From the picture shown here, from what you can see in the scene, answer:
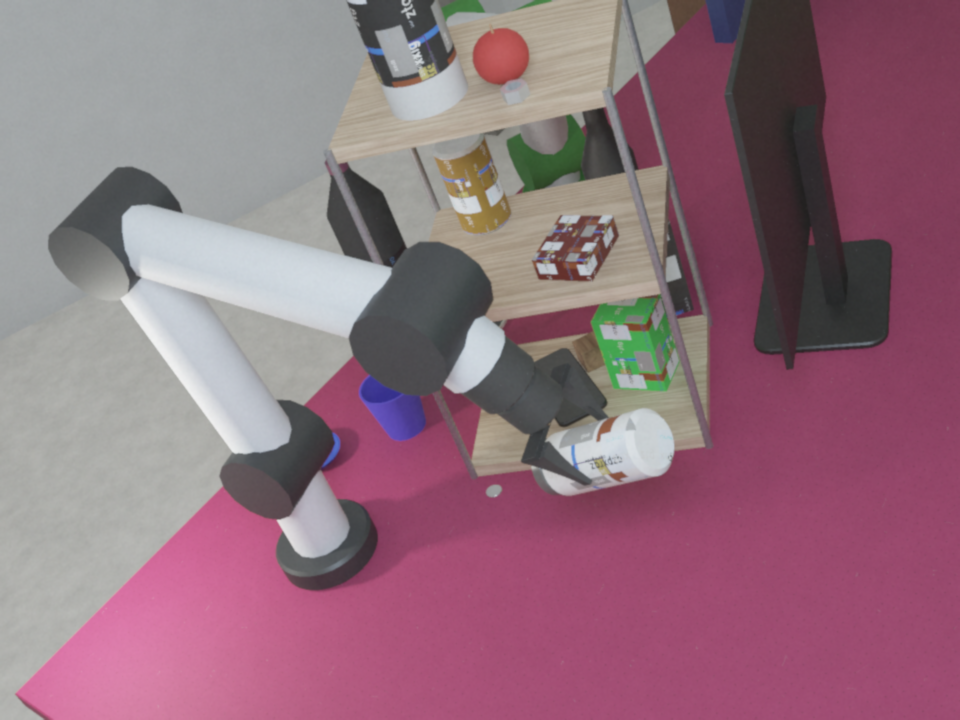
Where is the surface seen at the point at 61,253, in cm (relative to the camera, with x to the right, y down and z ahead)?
(-43.6, -11.1, 135.3)

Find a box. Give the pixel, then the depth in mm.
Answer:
(575, 248), 1484 mm

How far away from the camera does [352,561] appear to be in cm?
160.4

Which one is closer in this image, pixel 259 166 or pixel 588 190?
pixel 588 190

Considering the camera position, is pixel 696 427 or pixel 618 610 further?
pixel 696 427

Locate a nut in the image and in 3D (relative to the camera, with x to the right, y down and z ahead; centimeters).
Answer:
(515, 91), at (3.6, -27.3, 132.3)

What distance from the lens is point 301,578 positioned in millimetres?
1607

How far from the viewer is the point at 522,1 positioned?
4245 mm

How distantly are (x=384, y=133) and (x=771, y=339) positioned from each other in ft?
2.019

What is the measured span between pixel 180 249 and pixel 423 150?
293.4 cm

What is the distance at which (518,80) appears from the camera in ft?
4.394

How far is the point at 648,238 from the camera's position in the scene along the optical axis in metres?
1.400

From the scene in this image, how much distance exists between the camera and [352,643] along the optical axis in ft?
5.038

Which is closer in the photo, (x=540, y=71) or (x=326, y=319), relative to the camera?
(x=326, y=319)

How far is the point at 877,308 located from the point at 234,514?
0.900 metres

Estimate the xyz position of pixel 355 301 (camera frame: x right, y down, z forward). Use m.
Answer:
(-0.114, -0.054, 1.193)

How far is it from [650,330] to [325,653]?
21.86 inches

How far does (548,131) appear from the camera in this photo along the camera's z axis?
6.522 ft

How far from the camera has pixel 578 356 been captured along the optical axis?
69.18 inches
